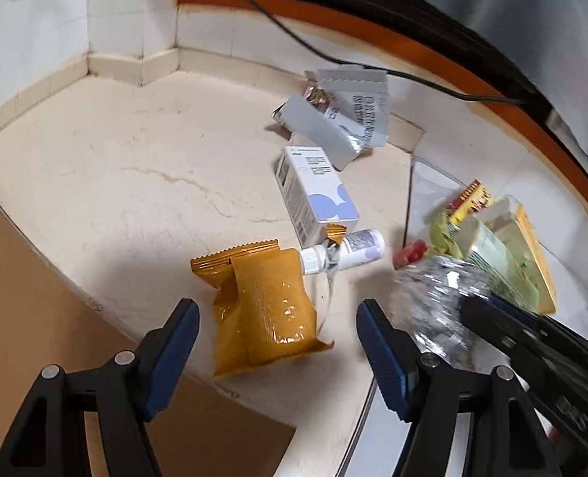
### the small white bottle near [348, 252] or the yellow snack packet near [264, 306] nearer to camera
The yellow snack packet

### Q: distance between the yellow snack packet near [264, 306] and the cream counter near [118, 180]?
175 millimetres

### Report the depth value at the cream counter near [118, 180].
204 millimetres

### Need depth of the white box near [316, 198] from the camera.
190 millimetres

### distance from camera to the spot at [322, 406]?
142 millimetres

### dist the white box near [316, 198] to the small white bottle near [348, 252]?
43 millimetres

### How far away does the spot at [201, 139] sit from the point where this was shot?
260 millimetres

